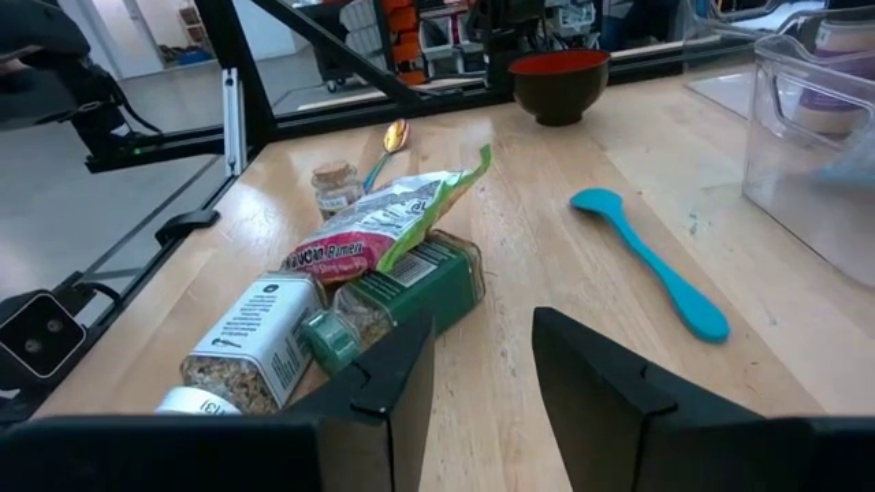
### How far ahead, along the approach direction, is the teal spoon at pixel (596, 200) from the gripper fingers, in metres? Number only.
0.237

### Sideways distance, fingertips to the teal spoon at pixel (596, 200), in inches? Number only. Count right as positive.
4.3

